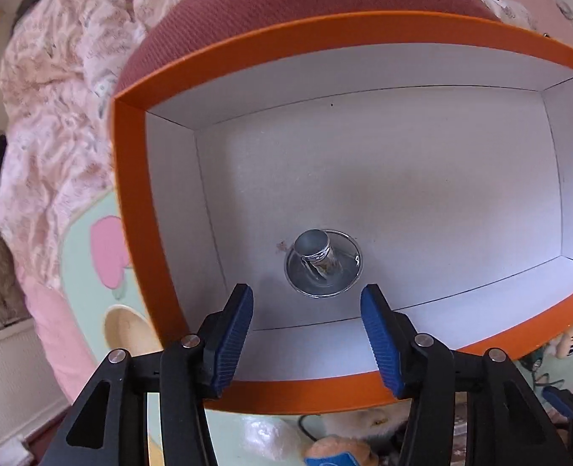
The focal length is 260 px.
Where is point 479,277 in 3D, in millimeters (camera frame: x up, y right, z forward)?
(-27, 112, 120)

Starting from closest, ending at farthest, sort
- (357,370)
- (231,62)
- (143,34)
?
1. (231,62)
2. (357,370)
3. (143,34)

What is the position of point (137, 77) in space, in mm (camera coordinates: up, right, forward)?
(117, -118, 149)

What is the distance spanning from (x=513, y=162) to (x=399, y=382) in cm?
14.0

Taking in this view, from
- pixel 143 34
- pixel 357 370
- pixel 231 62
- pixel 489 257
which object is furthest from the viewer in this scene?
pixel 143 34

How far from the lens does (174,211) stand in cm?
10.9

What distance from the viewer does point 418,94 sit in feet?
0.363

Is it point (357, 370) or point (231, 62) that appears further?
point (357, 370)

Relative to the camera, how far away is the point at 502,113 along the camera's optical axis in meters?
0.102

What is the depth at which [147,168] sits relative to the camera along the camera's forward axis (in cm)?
9.1

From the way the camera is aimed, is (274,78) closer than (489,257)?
Yes

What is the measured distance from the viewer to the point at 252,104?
0.374 feet

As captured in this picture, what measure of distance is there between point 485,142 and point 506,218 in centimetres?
4.7

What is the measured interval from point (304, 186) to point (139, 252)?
8.3 centimetres

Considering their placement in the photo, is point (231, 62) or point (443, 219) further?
point (443, 219)

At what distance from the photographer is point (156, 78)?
7.1 cm

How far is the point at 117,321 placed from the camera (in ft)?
0.563

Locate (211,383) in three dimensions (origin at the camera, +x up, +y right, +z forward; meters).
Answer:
(-0.045, -0.023, 0.067)

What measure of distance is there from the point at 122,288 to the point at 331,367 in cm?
15.4

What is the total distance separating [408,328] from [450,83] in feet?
0.412

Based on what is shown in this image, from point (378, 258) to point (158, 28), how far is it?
9.11 inches

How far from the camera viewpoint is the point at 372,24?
0.060m

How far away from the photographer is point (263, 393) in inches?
3.64
